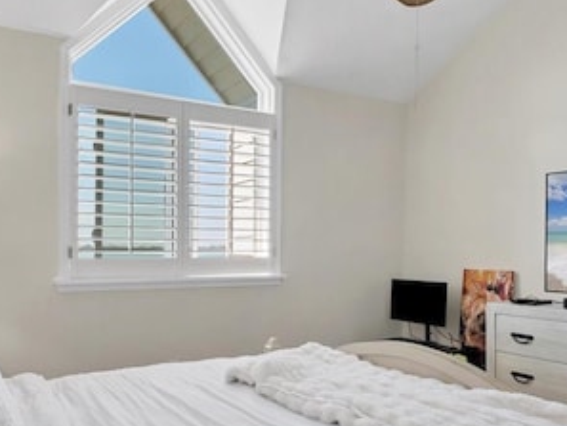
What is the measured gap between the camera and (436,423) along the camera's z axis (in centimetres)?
136

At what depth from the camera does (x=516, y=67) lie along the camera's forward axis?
367 centimetres

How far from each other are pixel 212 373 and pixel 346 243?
2103 mm

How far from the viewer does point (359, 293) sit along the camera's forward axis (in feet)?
13.3

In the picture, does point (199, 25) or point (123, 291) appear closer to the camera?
point (123, 291)

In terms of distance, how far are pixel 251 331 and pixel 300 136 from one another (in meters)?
1.37

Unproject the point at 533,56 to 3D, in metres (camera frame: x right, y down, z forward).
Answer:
(1.56, -0.97, 3.59)

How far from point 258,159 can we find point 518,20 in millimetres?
1890

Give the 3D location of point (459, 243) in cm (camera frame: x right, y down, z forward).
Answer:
(122, 23, 390)

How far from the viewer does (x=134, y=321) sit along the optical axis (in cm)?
311

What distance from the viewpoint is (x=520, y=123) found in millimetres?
3614

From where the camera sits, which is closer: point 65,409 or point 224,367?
point 65,409

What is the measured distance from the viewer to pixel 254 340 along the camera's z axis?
3.56 metres

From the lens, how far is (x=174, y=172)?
3.34 m

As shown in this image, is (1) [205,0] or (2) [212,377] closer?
(2) [212,377]

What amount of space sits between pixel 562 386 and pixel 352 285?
1.56 metres

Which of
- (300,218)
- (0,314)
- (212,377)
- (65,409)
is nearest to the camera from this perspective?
(65,409)

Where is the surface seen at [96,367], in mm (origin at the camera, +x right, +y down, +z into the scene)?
(-1051, 870, 2977)

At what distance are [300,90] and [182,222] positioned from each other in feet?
4.21

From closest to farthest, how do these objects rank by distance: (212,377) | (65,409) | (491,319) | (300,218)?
1. (65,409)
2. (212,377)
3. (491,319)
4. (300,218)

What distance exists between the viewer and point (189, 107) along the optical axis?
135 inches

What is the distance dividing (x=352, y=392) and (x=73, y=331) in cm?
187

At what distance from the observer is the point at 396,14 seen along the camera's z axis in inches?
144
